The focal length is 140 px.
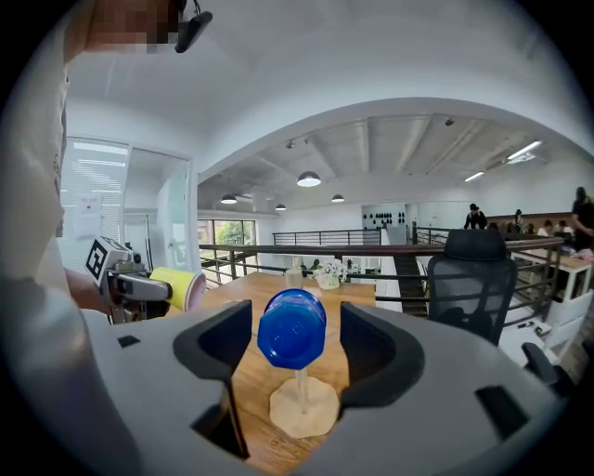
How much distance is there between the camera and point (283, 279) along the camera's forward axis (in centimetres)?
109.3

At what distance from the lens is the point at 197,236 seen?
1.93 metres

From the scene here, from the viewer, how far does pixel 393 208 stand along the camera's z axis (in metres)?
6.88

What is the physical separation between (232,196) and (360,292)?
471.6 cm

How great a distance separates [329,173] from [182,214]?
5.72 m

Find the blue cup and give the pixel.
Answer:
(291,329)

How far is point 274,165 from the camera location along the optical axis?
4605 mm

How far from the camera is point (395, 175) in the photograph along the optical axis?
223.28 inches

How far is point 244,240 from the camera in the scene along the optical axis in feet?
25.70

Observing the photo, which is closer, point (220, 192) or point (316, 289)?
point (316, 289)

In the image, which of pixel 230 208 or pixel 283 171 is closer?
pixel 283 171

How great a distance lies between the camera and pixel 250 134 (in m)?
1.40

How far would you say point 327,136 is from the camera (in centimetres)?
359.5

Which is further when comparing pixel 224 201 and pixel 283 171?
pixel 283 171

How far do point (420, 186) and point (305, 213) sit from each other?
241.91 inches

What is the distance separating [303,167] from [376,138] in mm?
2859

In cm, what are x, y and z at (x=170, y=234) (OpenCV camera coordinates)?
(-239.2, 1.1, 210.9)

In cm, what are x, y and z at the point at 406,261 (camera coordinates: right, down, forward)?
(411.4, 103.7, 446.9)
